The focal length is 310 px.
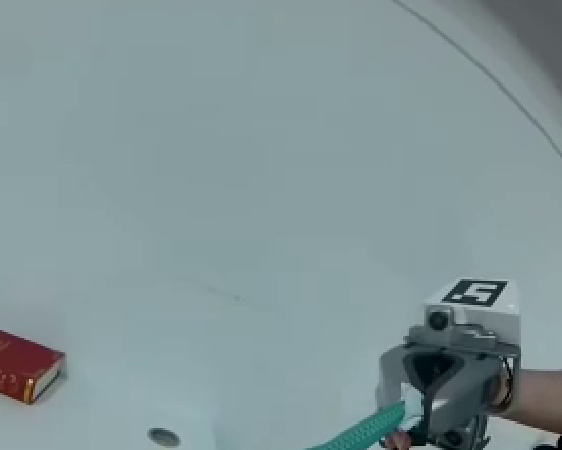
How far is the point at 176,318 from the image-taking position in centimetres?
62.9

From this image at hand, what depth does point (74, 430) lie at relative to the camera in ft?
1.206

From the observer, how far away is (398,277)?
2.657 feet

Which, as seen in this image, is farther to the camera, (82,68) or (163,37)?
(163,37)

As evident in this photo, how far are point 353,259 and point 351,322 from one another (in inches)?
6.32

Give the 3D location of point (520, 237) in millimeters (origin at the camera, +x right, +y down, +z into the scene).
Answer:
(863, 0, 1000)

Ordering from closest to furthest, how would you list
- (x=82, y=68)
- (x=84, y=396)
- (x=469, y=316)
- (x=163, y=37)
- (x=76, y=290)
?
(x=469, y=316), (x=84, y=396), (x=76, y=290), (x=82, y=68), (x=163, y=37)

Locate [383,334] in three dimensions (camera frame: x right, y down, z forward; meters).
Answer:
(0.281, 0.282, 0.772)

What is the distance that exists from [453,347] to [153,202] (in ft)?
2.042

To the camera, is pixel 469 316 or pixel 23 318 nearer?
pixel 469 316

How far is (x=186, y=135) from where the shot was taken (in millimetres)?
708

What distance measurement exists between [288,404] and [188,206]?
1.740 feet

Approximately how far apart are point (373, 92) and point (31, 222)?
36.73 inches

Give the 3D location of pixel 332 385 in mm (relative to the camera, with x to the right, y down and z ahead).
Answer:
(140, 402, 709)

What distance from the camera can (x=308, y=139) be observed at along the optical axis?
2.608 feet

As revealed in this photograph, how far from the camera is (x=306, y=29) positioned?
0.860 m

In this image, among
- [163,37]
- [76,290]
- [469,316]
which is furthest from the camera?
[163,37]

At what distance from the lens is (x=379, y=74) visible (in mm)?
905

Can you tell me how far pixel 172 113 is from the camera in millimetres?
709

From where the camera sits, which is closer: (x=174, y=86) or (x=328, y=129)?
(x=174, y=86)

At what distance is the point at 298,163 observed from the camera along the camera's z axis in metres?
0.775

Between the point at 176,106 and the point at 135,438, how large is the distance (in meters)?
0.723

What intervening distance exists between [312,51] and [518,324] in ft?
2.771
